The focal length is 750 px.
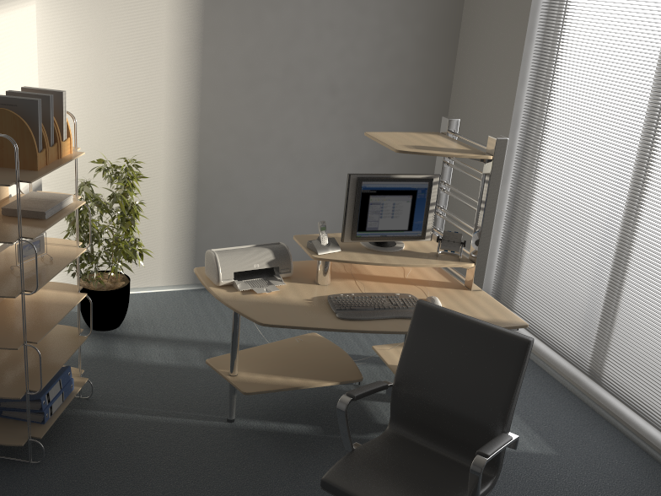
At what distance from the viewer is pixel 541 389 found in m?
4.62

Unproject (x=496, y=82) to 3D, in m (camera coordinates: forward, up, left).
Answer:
(5.19, 1.15, -1.14)

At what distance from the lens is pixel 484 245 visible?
13.1 feet

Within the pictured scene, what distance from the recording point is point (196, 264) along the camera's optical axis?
17.9 ft

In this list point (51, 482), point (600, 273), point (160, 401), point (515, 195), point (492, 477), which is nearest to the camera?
point (492, 477)

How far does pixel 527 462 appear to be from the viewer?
3.91 meters

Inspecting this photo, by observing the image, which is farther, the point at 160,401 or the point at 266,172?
the point at 266,172

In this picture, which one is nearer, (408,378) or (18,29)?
(408,378)

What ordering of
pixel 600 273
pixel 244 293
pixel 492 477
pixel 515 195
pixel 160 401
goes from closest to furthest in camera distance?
pixel 492 477 → pixel 244 293 → pixel 160 401 → pixel 600 273 → pixel 515 195

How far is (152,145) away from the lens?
197 inches

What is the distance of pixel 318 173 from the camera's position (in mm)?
5553

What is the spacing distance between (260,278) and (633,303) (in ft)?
6.81

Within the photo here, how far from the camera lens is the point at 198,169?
5194mm

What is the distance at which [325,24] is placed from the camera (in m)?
5.16

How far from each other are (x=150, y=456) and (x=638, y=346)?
268 cm

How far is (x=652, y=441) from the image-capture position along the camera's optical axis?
4113 mm

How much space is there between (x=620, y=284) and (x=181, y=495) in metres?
2.65

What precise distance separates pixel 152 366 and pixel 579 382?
257 centimetres

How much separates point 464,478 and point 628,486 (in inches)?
53.0

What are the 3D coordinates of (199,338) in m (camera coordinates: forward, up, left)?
(4.79, -0.58, 0.84)

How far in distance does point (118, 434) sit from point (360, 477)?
154 cm

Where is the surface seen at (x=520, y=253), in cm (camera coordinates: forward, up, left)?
(518, -4, -130)

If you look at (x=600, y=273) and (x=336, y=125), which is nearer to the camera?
(x=600, y=273)
